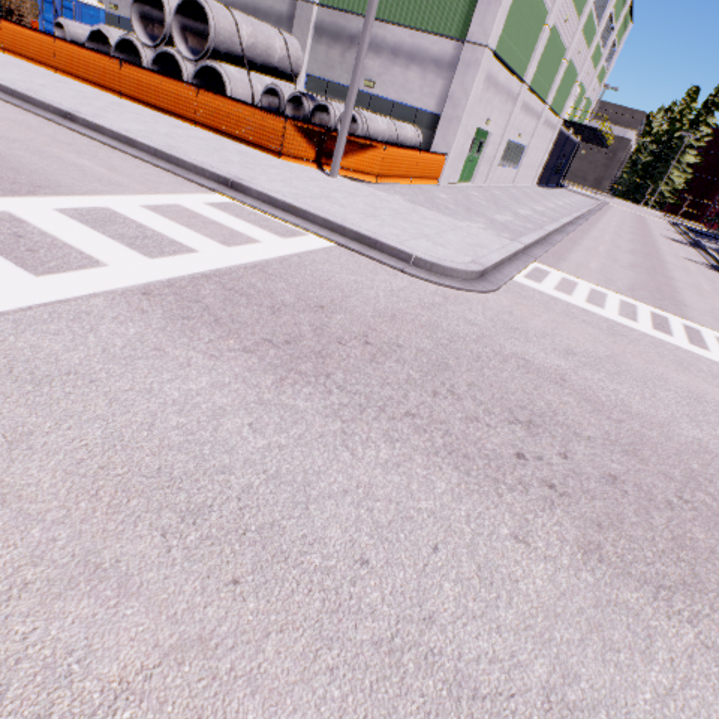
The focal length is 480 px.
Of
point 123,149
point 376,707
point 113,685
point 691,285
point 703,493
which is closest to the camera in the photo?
point 113,685

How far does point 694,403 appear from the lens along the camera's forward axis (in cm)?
682

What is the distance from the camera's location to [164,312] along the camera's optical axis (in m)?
4.88

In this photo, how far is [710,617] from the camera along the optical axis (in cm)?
322

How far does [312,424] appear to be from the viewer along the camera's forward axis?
153 inches

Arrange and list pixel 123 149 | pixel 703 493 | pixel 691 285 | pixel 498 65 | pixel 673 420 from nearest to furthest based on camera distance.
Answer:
pixel 703 493
pixel 673 420
pixel 123 149
pixel 691 285
pixel 498 65

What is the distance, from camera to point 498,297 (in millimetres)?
8842

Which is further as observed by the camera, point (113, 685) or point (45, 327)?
point (45, 327)

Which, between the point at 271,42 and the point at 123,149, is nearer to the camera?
the point at 123,149

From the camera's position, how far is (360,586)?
2665 mm

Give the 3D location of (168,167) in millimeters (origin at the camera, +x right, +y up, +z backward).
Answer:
(-4057, 4041, -10380)

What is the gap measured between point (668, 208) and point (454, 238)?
83632 mm

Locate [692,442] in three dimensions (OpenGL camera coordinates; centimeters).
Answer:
(391, -99, -565)

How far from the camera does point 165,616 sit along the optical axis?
221 cm

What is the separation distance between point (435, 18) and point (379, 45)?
2.47m

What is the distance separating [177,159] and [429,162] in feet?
37.6

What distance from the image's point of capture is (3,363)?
3511 mm

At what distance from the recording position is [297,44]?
21.7 m

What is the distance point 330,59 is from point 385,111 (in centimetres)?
349

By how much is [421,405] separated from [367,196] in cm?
940

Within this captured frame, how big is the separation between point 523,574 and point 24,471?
3.15m

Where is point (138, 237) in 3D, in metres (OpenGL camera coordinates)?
(-2.98, 1.62, -6.51)
